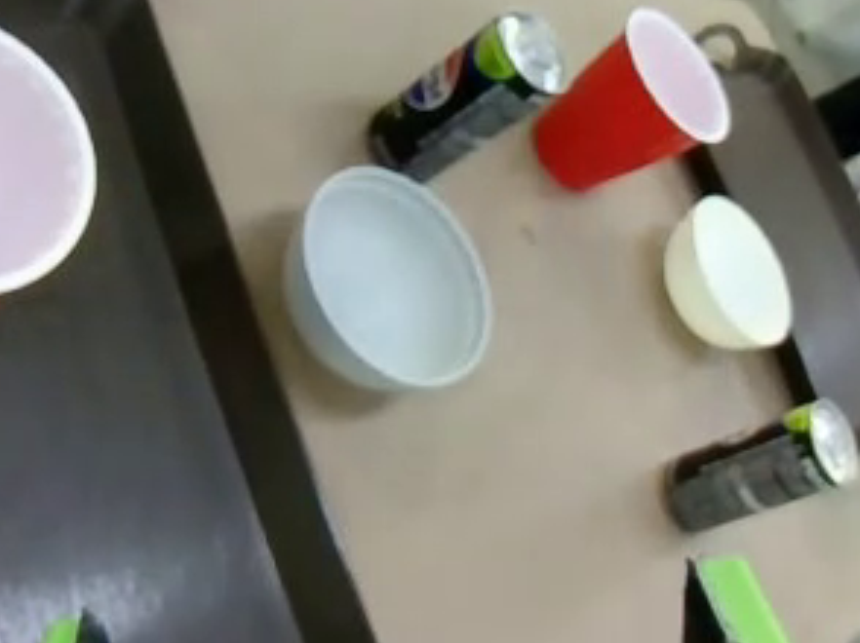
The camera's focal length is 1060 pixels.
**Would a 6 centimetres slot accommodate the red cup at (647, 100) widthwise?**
No

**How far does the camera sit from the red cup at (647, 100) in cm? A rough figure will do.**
Roughly 64 centimetres

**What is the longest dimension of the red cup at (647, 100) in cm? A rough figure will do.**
Roughly 13 centimetres

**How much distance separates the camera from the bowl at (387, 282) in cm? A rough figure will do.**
Roughly 55 centimetres

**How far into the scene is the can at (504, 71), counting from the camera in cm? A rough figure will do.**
Roughly 53 centimetres

